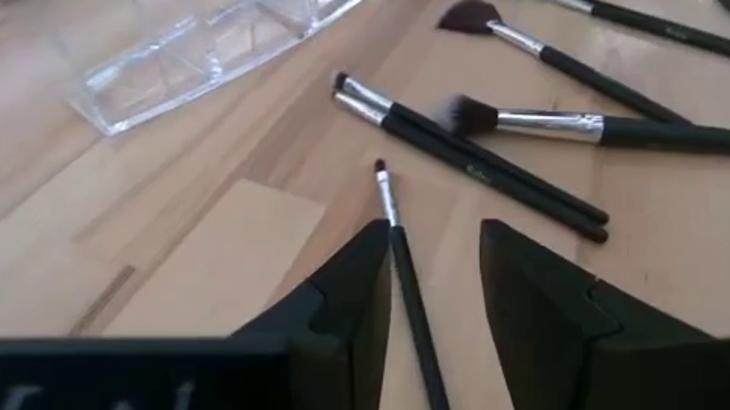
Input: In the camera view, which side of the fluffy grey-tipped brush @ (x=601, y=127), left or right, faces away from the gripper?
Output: right
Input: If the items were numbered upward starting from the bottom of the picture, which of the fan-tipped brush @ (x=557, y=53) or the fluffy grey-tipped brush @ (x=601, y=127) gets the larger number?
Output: the fan-tipped brush
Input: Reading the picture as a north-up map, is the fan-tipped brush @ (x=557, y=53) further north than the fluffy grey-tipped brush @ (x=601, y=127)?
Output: yes
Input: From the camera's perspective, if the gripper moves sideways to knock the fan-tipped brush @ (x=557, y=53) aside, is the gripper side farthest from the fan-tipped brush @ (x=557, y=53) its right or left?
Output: left
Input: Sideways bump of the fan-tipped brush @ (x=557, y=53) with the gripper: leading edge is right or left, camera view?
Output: right
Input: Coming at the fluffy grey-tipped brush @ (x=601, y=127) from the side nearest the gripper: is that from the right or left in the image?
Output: left
